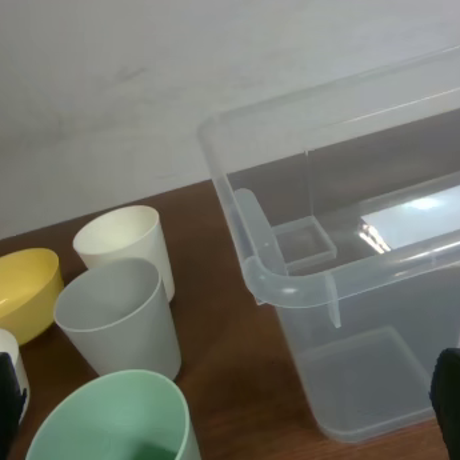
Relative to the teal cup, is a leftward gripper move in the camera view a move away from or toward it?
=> toward
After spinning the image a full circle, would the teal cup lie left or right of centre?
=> left
